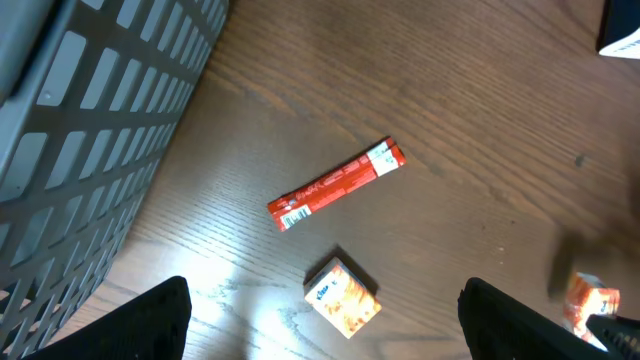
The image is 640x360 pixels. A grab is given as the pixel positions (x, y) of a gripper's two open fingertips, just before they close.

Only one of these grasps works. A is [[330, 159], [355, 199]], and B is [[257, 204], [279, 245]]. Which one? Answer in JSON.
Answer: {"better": "A", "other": "misses"}

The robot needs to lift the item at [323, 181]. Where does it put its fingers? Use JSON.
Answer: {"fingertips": [[325, 164], [347, 202]]}

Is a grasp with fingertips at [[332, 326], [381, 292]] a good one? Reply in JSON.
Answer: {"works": true}

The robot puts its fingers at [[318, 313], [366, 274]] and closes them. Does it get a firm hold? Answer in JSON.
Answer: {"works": true}

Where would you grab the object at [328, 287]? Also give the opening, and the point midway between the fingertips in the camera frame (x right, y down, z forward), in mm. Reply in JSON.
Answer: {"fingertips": [[317, 314], [364, 271]], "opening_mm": 75, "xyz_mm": [22, 131, 377]}

